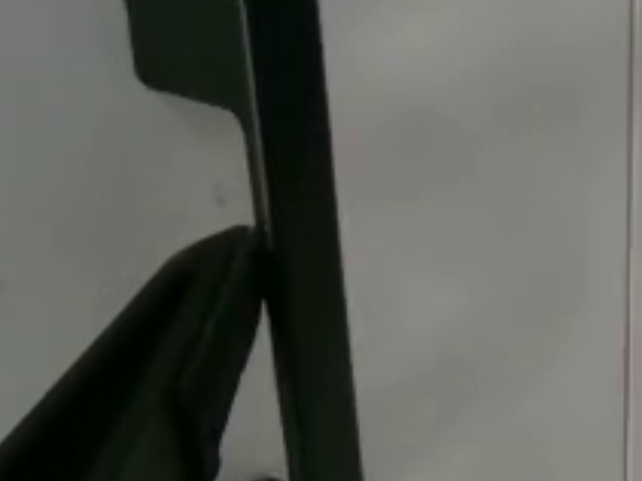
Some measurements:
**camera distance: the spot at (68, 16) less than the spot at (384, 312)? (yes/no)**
yes

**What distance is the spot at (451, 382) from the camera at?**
196 mm

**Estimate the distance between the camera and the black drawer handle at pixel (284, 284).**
131 mm

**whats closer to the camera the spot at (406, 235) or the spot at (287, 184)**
the spot at (287, 184)

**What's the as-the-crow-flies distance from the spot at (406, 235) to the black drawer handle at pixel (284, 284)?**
53 mm

